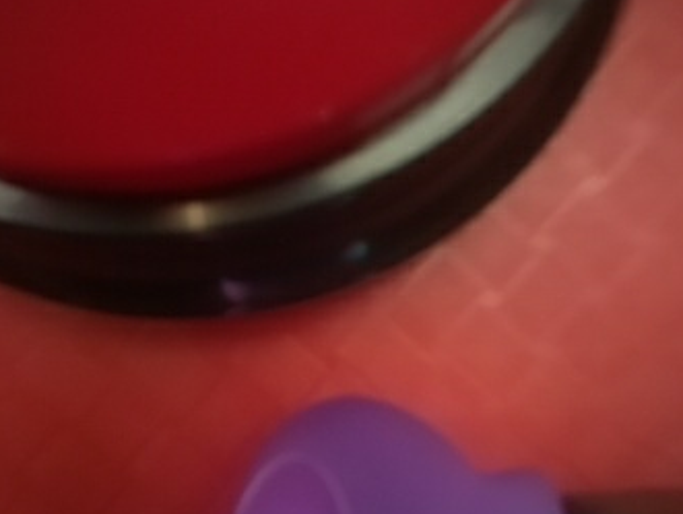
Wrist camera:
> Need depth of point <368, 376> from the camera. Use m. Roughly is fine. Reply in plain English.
Its depth is about 0.07 m.
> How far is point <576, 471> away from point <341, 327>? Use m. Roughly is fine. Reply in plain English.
It's about 0.03 m.
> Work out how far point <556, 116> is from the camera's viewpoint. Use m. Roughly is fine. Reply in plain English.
I'd say 0.07 m.
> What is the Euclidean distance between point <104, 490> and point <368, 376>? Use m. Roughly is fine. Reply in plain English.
It's about 0.03 m.
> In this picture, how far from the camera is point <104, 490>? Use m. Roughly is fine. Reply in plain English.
Approximately 0.07 m.
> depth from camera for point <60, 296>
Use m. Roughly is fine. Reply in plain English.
Around 0.07 m.
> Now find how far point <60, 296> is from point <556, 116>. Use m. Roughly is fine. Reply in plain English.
The distance is about 0.05 m.
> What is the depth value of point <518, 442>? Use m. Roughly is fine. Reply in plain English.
Roughly 0.07 m.
